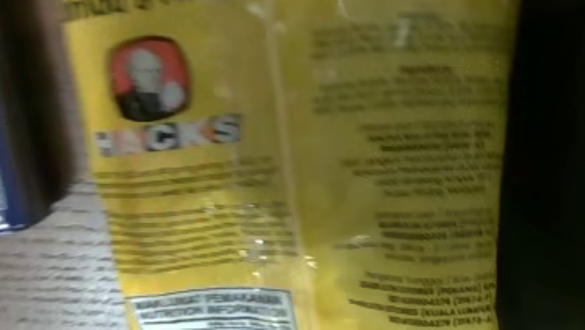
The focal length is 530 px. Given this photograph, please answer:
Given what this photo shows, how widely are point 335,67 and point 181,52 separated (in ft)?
0.097

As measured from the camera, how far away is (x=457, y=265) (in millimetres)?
99

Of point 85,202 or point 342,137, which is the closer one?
point 342,137

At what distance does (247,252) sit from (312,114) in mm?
32

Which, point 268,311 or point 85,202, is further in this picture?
point 85,202

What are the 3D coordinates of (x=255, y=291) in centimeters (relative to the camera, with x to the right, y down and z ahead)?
(-0.8, 2.7, 11.1)

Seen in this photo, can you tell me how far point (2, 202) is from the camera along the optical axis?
0.396ft

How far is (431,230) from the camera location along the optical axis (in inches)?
3.91

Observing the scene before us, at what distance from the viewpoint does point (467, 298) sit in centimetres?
10.0

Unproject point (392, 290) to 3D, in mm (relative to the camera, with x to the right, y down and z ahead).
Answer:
(20, 25, 102)

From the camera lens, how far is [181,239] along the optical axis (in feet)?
0.365

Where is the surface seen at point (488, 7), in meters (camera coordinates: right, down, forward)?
(0.037, -0.029, 0.099)

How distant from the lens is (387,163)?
0.100m

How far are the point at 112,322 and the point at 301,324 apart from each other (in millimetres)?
69

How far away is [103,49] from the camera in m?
0.105

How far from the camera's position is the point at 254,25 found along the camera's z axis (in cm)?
10.1

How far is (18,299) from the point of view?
0.149m

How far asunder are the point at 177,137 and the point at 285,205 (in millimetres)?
25

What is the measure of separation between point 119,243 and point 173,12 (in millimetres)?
50

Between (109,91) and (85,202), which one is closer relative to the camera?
(109,91)

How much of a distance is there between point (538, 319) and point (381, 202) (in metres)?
0.048
